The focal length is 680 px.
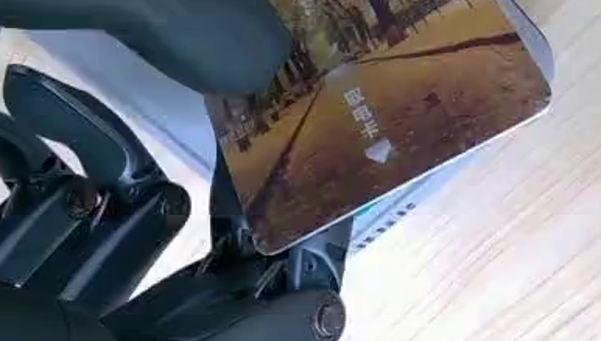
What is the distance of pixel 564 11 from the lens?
0.184 m

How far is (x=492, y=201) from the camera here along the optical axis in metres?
0.217

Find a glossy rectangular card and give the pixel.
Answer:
[366,56]

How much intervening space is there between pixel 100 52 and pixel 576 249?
164 mm

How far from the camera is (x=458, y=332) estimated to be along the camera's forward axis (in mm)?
248

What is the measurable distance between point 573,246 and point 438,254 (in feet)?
0.148

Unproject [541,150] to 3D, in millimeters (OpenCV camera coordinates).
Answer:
(73, -6, 207)

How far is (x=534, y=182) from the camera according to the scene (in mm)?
213

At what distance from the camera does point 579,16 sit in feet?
0.607

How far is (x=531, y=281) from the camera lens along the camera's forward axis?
0.770 ft

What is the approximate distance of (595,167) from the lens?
210 millimetres

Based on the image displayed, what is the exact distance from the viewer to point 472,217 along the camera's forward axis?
0.720 ft

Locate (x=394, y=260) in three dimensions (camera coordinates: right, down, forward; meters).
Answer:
(0.032, 0.030, 0.229)
